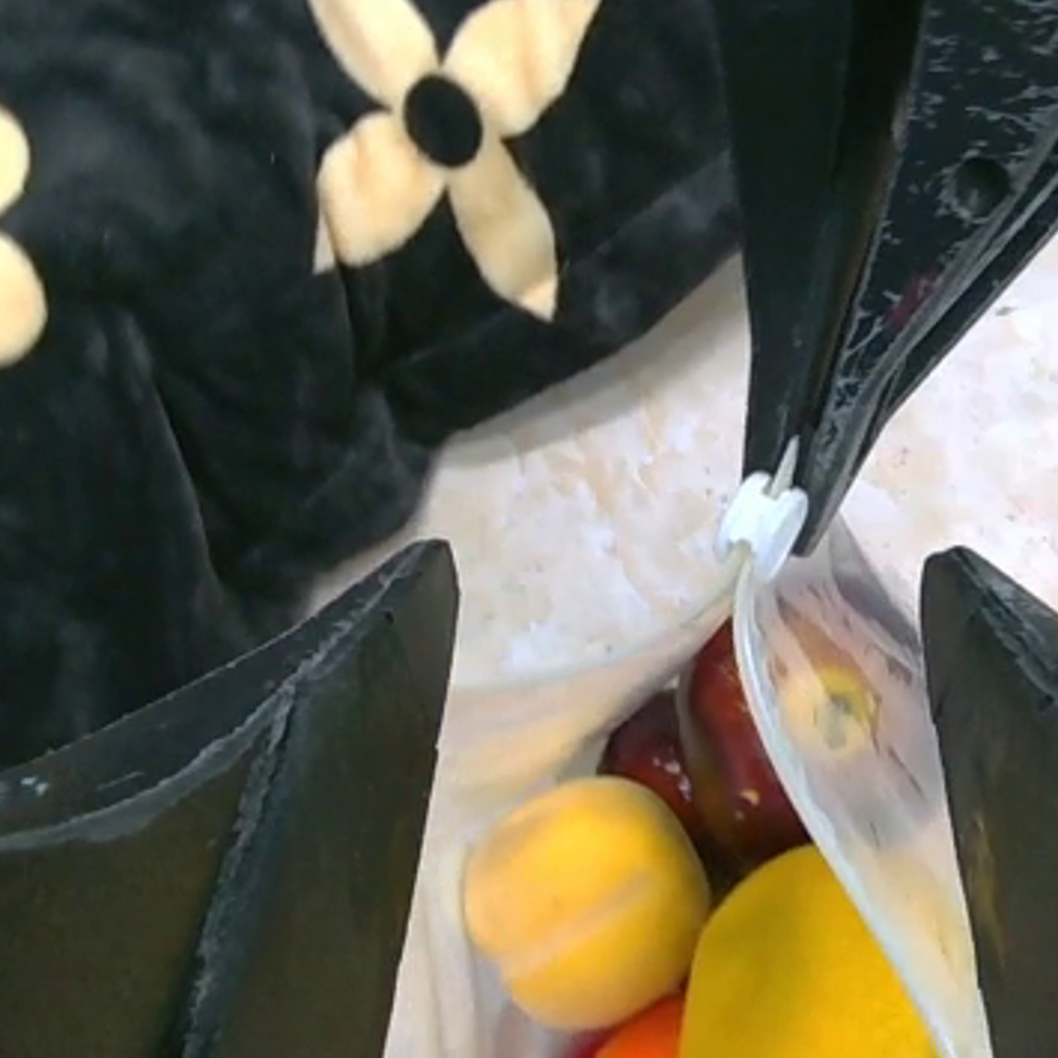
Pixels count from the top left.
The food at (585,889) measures 58 millimetres across.
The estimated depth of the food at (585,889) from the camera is 295 millimetres.
